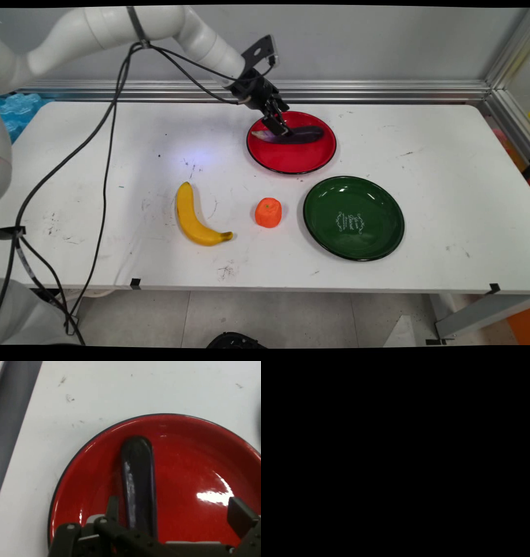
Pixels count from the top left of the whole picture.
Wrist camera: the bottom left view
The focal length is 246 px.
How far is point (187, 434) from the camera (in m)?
0.305
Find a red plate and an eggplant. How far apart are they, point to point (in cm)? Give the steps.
Red plate: at (196, 455), depth ≈ 30.6 cm
Eggplant: at (138, 479), depth ≈ 27.0 cm
Gap in the image plane ≈ 7.8 cm
Depth gap = 30.6 - 27.0 = 3.6 cm
Total distance = √(gap in the image plane² + depth gap²) = √(7.8² + 3.6²) = 8.6 cm
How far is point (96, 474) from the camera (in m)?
0.293
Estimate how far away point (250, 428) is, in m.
0.325
